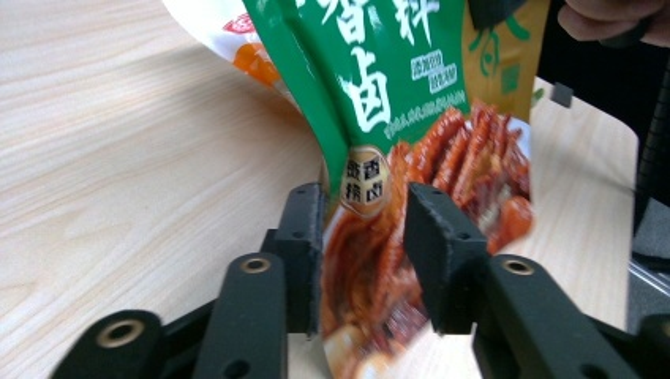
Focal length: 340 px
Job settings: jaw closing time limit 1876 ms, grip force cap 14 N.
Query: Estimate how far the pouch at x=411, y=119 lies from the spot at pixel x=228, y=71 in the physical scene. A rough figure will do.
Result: 7 inches
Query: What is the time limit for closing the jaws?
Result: The jaw closing time limit is 1876 ms.
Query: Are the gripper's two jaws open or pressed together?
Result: Open, with a gap between them.
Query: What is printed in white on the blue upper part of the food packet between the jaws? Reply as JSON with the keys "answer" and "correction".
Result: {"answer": "large Chinese characters", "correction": "the upper part of the packet is mainly green, not blue"}
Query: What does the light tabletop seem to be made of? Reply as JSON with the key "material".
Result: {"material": "wood or wood-effect laminate"}
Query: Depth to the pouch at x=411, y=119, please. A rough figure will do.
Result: 5 inches
